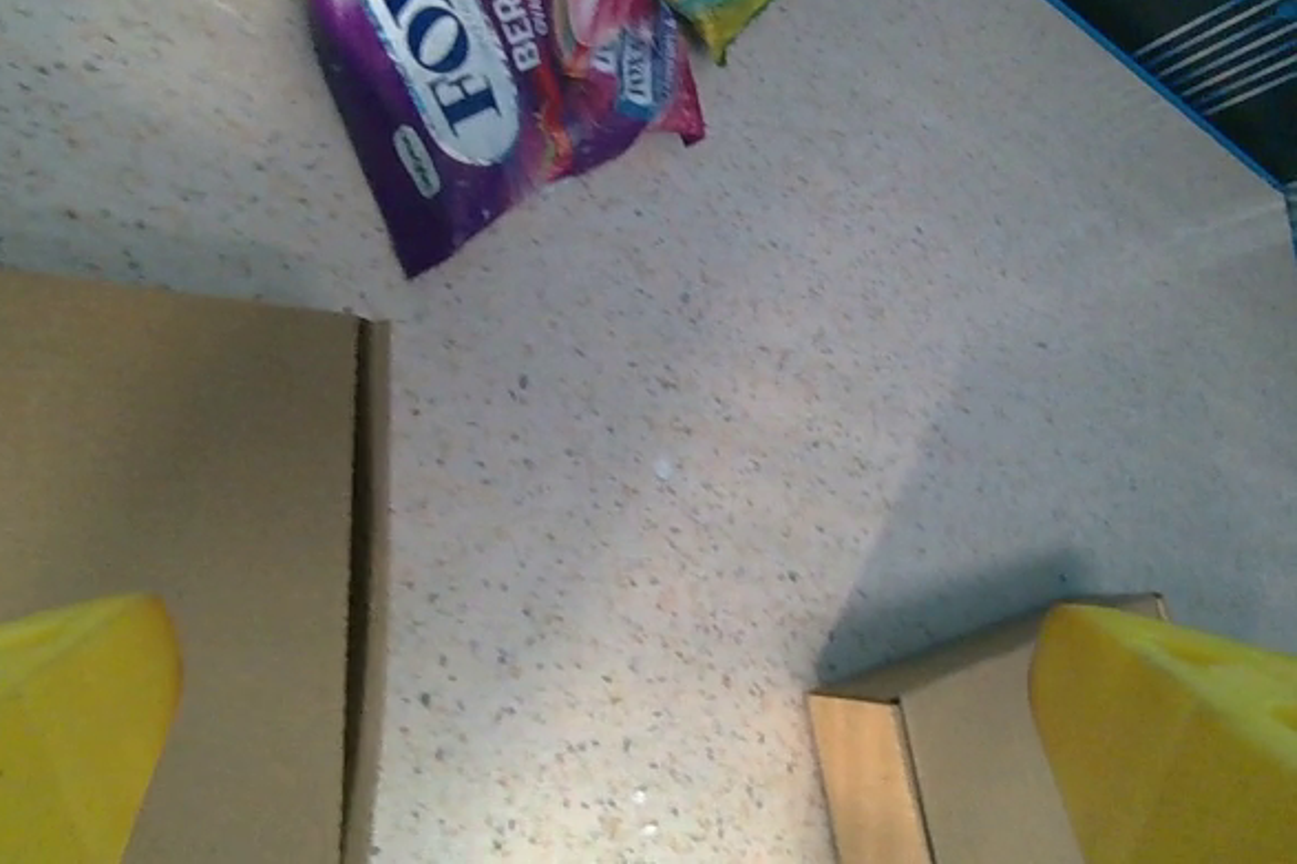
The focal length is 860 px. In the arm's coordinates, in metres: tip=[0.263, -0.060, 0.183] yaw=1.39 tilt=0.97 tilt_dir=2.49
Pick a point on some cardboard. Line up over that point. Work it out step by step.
Cardboard: at (91, 438)
Where the gripper would land: (283, 644)
Error right in the image ≈ -0.047 m
Error up in the image ≈ 0.041 m
Image right, in the arm's axes = (cos(yaw), sin(yaw)) = (cos(1.39), sin(1.39)) = (0.180, 0.984)
Image up, in the arm's axes = (-sin(yaw), cos(yaw)) = (-0.984, 0.180)
Move = error right · image right + error up · image up = -0.047 · (0.180, 0.984) + 0.041 · (-0.984, 0.180) = (-0.049, -0.039) m
New position = tip + move = (0.263, -0.060) + (-0.049, -0.039) = (0.214, -0.099) m
Distance to move = √((-0.049)² + (-0.039)²) = 0.063 m
Lined up to begin with (within 0.02 m)? 0.063 ≥ 0.02, so no
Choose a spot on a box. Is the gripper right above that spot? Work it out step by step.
Box: at (935, 776)
Where the gripper would land: (283, 644)
Error right in the image ≈ 0.226 m
Error up in the image ≈ -0.041 m
Image right, in the arm's axes = (cos(yaw), sin(yaw)) = (cos(1.39), sin(1.39)) = (0.180, 0.984)
Image up, in the arm's axes = (-sin(yaw), cos(yaw)) = (-0.984, 0.180)
Move = error right · image right + error up · image up = 0.226 · (0.180, 0.984) + (-0.041) · (-0.984, 0.180) = (0.081, 0.215) m
New position = tip + move = (0.263, -0.060) + (0.081, 0.215) = (0.344, 0.155) m
Distance to move = √(0.081² + 0.215²) = 0.230 m
Lined up (within 0.02 m)? 0.230 ≥ 0.02, so no
